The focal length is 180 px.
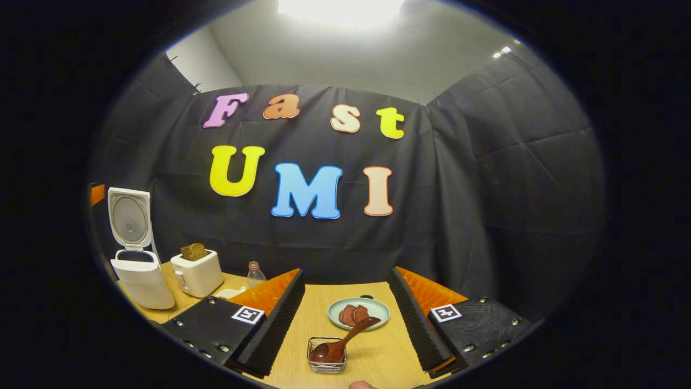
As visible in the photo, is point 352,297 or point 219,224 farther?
point 219,224

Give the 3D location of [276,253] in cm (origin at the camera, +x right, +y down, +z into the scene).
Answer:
(-37.1, 33.2, 81.7)

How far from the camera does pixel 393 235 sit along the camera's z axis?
0.908m

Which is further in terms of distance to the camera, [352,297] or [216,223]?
[216,223]

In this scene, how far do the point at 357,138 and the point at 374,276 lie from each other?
0.913 m

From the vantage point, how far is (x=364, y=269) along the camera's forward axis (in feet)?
2.802

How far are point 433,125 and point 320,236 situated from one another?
1.160 m

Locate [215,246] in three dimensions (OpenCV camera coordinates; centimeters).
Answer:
(-75.7, 31.4, 75.0)

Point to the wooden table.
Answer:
[378, 356]

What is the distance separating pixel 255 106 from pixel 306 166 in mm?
605

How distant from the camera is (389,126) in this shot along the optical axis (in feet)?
3.453

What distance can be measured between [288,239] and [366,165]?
0.627 meters

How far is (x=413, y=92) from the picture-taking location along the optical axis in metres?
1.364

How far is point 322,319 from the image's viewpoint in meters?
0.422

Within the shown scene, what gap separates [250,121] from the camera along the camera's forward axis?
33.24 inches

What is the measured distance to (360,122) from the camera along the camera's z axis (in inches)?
40.26

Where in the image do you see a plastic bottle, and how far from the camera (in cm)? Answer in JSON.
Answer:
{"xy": [255, 274], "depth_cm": 40.1}

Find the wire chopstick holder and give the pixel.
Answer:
(326, 356)

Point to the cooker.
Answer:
(141, 281)

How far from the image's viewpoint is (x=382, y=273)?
2.818 feet

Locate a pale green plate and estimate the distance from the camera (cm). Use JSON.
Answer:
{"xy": [380, 313], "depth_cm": 44.5}
